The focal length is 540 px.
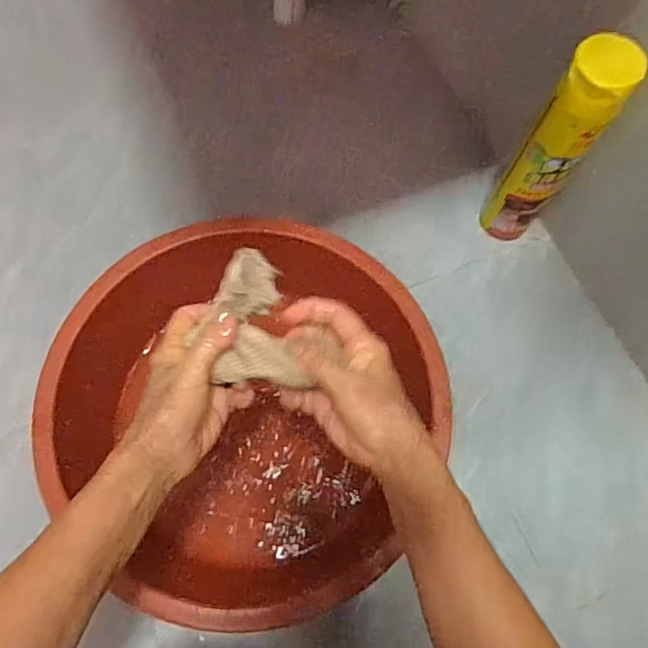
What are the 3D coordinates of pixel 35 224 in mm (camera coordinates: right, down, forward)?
(-381, -132, 700)

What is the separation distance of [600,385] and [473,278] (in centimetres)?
19.1

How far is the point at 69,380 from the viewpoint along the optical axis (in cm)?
51.6

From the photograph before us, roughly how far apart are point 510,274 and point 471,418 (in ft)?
0.636

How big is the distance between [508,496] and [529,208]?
1.098ft

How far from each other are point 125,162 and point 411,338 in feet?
1.584

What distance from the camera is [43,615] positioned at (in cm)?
28.1

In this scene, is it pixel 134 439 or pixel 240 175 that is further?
pixel 240 175

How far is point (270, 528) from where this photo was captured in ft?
1.892

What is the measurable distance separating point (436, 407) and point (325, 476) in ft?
0.510

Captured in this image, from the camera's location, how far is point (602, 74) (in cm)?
48.2

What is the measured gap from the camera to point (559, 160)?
1.875 feet

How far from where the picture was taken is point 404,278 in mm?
697

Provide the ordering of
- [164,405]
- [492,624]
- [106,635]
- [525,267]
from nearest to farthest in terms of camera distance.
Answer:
1. [492,624]
2. [164,405]
3. [106,635]
4. [525,267]

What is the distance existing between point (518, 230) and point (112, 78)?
613 millimetres

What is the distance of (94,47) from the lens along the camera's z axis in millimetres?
782

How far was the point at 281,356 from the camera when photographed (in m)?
0.376

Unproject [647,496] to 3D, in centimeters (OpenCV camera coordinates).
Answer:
(35.4, 18.9, 60.9)

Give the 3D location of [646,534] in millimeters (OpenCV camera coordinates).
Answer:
(347, 227, 601)

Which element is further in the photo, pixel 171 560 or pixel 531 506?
pixel 531 506

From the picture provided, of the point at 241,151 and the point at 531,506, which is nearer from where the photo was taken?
the point at 531,506

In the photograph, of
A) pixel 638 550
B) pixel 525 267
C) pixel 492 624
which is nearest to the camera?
pixel 492 624

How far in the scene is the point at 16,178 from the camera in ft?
2.359
